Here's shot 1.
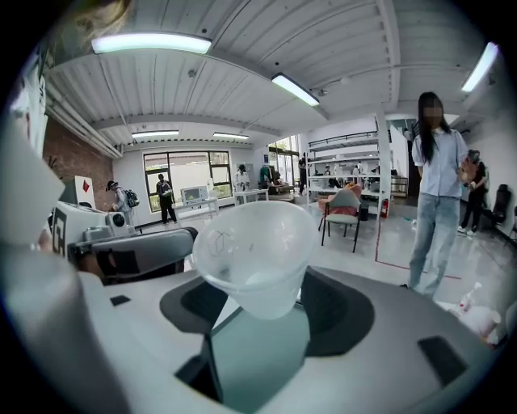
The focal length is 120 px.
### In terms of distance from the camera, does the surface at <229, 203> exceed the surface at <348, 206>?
yes

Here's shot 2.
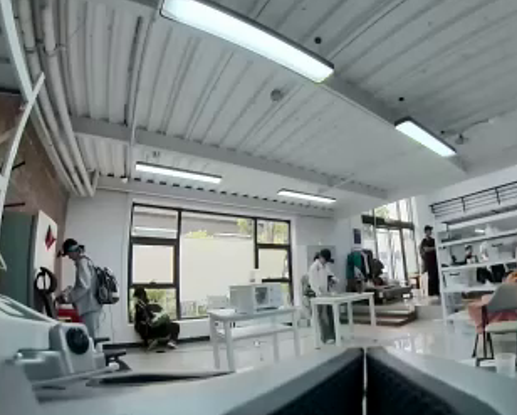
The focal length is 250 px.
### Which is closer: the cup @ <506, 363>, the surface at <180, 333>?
the cup @ <506, 363>

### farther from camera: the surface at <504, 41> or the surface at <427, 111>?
the surface at <427, 111>

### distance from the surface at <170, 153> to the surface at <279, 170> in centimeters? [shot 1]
504 cm

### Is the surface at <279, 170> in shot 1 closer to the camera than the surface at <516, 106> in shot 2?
no

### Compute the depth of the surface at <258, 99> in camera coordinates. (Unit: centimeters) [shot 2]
277 cm

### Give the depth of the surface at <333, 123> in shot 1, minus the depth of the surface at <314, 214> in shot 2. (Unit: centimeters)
-313 cm

